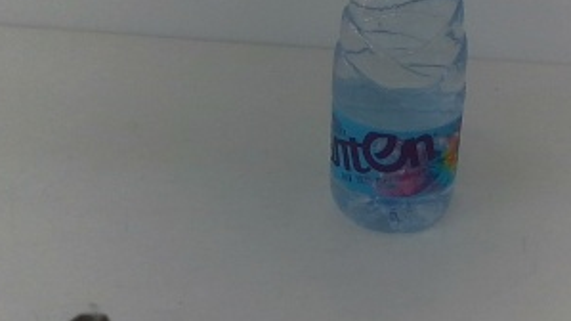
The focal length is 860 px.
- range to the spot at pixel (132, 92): 57.1 centimeters.
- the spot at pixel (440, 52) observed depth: 39.3 centimeters.
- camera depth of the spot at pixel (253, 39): 64.5 centimeters.
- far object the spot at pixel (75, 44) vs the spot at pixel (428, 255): The spot at pixel (75, 44).
